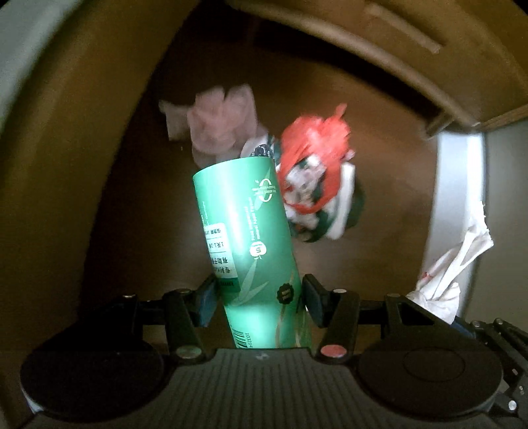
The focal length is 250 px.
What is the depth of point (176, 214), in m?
0.35
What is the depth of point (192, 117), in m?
0.27
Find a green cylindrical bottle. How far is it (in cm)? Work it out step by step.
Location: (246, 230)
Endpoints: (213, 265), (292, 248)
Size in pixels = √((292 − 213)² + (265 − 248)²) = 81 px
True size ≈ 4.2 cm
Depth = focal length × true size ÷ size in pixels = 250 × 4.2 ÷ 81 = 13.0 cm
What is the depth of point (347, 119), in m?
0.38
